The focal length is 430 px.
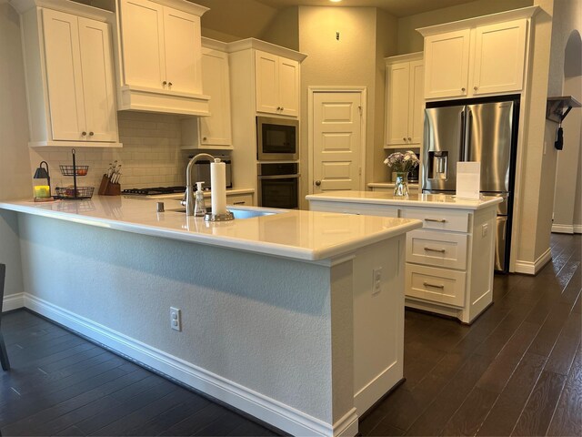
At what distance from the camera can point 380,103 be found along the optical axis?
18.3 ft

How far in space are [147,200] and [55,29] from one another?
1485 mm

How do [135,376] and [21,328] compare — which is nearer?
[135,376]

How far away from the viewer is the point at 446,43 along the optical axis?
4566 mm

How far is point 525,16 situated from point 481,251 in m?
2.52

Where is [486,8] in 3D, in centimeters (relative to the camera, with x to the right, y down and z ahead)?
(232, -249, 506)

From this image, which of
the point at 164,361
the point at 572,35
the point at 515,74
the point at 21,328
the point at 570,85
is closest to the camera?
the point at 164,361

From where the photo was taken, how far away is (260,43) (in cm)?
450

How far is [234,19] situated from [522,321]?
170 inches

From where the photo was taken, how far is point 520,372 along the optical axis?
7.85 feet

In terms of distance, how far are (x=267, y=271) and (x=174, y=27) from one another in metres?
3.01

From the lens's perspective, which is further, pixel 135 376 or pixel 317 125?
pixel 317 125

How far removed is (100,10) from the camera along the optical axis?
3479mm

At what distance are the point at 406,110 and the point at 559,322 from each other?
3.25 meters

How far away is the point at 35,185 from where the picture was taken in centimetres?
350

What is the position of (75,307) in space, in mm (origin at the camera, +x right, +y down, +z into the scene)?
(-1530, 628, 3016)

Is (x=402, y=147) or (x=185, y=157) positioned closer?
(x=185, y=157)

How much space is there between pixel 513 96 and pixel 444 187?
110cm

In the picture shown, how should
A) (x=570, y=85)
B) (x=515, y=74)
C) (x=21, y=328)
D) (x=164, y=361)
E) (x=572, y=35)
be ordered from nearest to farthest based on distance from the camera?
1. (x=164, y=361)
2. (x=21, y=328)
3. (x=515, y=74)
4. (x=572, y=35)
5. (x=570, y=85)

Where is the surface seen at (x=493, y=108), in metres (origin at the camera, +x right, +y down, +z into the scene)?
(2.04, -1.11, 4.29)

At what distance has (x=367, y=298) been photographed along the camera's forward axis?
1.94 meters

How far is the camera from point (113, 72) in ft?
11.9

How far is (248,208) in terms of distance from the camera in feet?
9.04
